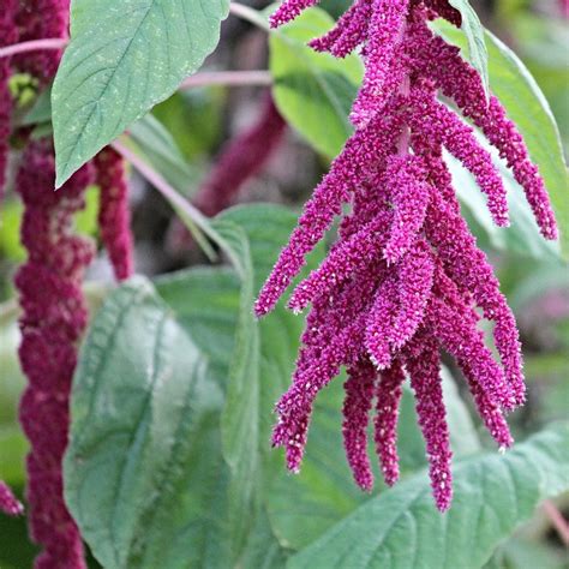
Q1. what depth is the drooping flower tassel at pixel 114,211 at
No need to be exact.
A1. ~74 cm

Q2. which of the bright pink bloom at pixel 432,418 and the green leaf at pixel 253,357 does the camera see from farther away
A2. the green leaf

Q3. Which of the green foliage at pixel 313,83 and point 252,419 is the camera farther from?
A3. the green foliage at pixel 313,83

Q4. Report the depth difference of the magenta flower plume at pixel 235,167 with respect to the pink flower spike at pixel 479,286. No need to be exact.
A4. ~44 cm

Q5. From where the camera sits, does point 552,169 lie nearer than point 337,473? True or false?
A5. true

